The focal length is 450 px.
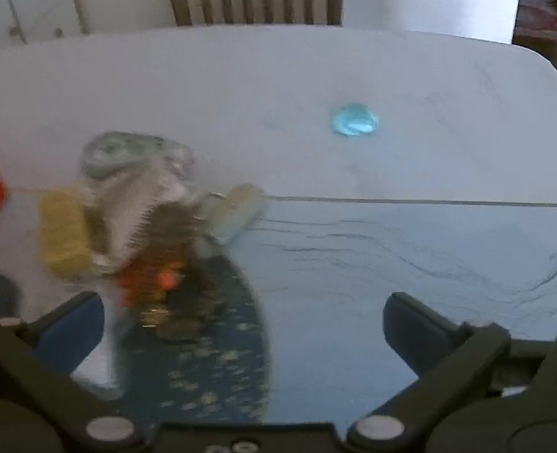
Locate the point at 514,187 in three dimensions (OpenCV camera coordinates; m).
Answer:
(0.167, -0.024, 0.291)

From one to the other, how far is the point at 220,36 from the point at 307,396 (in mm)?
392

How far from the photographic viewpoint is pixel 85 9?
3.398 feet

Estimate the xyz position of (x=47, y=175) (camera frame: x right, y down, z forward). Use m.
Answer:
(-0.188, -0.039, 0.337)

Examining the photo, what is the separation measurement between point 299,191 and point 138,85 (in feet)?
0.72

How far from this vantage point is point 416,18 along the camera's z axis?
1024 millimetres

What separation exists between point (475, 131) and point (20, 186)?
0.37m

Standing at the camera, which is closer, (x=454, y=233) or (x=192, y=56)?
(x=454, y=233)

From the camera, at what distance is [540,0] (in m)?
2.03

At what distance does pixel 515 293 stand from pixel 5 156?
1.387 feet

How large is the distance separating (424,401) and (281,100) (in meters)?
0.34

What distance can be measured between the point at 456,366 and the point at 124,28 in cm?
123.0

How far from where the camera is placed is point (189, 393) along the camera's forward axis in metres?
0.21

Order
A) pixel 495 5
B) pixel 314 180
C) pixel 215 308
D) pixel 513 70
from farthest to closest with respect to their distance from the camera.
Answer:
1. pixel 495 5
2. pixel 513 70
3. pixel 314 180
4. pixel 215 308

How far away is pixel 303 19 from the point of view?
983 millimetres

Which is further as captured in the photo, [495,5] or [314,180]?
[495,5]

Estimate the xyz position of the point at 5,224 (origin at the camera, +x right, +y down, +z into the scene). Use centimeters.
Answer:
(-20.1, 0.2, 29.6)

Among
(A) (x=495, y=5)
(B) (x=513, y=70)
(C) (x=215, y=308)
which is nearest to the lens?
(C) (x=215, y=308)

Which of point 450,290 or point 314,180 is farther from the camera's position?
point 314,180

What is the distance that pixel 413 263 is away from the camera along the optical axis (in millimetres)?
259

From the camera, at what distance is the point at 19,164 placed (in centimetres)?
35.3

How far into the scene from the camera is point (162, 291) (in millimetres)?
246

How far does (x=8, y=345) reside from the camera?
0.241 feet
